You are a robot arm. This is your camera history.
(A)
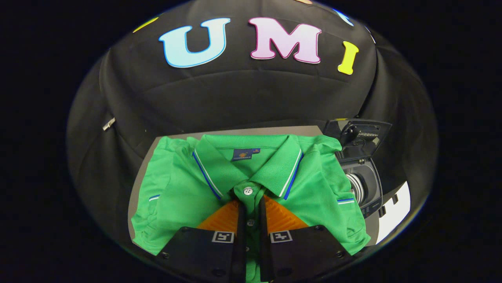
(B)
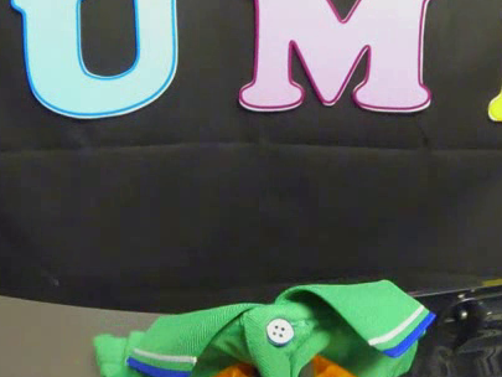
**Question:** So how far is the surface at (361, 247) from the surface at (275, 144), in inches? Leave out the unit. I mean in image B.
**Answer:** 12.5

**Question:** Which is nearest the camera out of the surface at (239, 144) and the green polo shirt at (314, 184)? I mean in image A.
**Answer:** green polo shirt at (314, 184)

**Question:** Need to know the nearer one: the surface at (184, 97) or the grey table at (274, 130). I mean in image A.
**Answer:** grey table at (274, 130)

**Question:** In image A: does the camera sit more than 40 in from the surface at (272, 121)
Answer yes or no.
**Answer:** no

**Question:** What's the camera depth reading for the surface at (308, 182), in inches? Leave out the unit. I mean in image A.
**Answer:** 5.5

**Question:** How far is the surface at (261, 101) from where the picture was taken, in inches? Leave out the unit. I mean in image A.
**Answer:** 25.2

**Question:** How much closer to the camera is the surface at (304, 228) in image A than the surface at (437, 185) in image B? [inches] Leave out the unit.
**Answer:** 28.1

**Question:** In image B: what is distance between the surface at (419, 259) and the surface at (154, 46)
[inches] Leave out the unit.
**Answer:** 29.5

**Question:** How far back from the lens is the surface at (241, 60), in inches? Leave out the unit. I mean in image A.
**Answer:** 17.7

